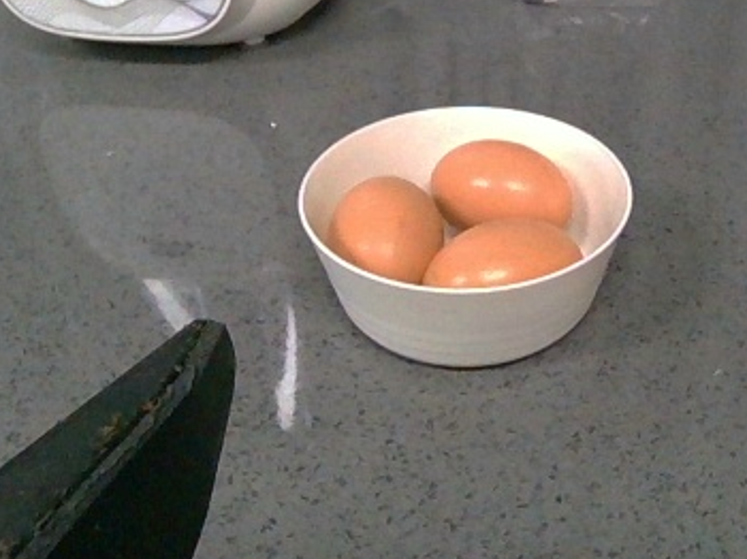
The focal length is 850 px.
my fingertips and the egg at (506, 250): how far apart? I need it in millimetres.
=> 177 mm
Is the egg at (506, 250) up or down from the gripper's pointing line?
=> down
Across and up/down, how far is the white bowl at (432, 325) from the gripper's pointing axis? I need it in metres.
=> left 0.028 m, down 0.113 m
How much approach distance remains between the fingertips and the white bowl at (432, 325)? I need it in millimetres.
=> 131 mm
